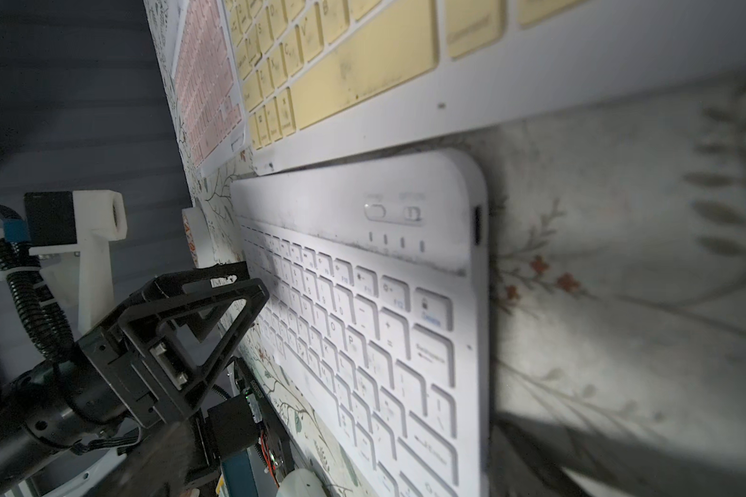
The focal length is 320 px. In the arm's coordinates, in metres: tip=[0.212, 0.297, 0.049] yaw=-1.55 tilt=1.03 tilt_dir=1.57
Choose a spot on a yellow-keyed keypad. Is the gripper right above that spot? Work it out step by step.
Yellow-keyed keypad: pixel (310, 25)
Going straight down, the gripper lands at: (422, 395)
Gap right in the image ≈ -0.072 m
Gap up in the image ≈ 0.109 m
Image right, in the arm's axes = (cos(yaw), sin(yaw)) = (cos(-1.55), sin(-1.55)) = (0.021, -1.000)
Image up, in the arm's axes = (-sin(yaw), cos(yaw)) = (1.000, 0.021)
Move = gap right · image right + gap up · image up = -0.072 · (0.021, -1.000) + 0.109 · (1.000, 0.021) = (0.107, 0.074) m
New position = tip + move = (0.212, 0.297) + (0.107, 0.074) = (0.319, 0.371) m
Length of the move = √(0.107² + 0.074²) = 0.130 m
Lined up (within 0.02 m)? 0.130 ≥ 0.02, so no
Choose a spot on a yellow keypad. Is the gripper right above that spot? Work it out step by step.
Yellow keypad: pixel (475, 23)
Going straight down, the gripper lands at: (422, 395)
Gap right in the image ≈ 0.001 m
Gap up in the image ≈ 0.099 m
Image right, in the arm's axes = (cos(yaw), sin(yaw)) = (cos(-1.55), sin(-1.55)) = (0.021, -1.000)
Image up, in the arm's axes = (-sin(yaw), cos(yaw)) = (1.000, 0.021)
Move = gap right · image right + gap up · image up = 0.001 · (0.021, -1.000) + 0.099 · (1.000, 0.021) = (0.099, 0.001) m
New position = tip + move = (0.212, 0.297) + (0.099, 0.001) = (0.311, 0.298) m
Length of the move = √(0.099² + 0.001²) = 0.099 m
Lined up (within 0.02 m)? 0.099 ≥ 0.02, so no
